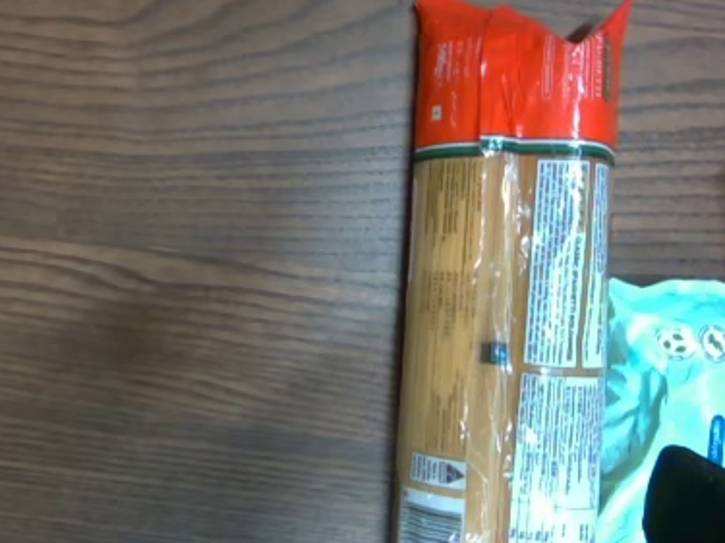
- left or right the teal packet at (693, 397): Right
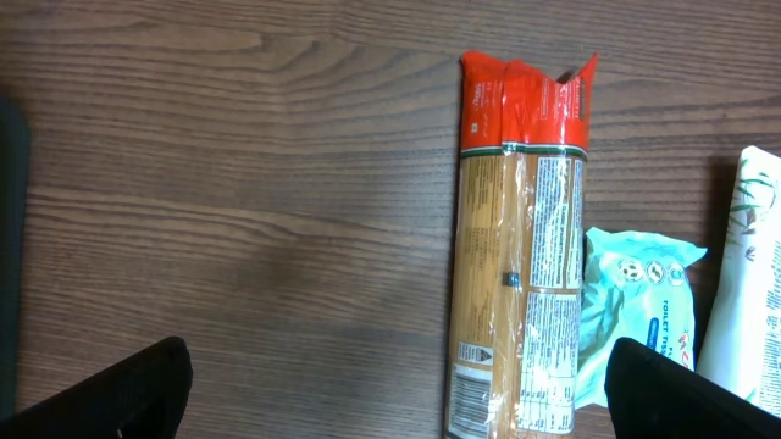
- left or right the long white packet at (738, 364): Right
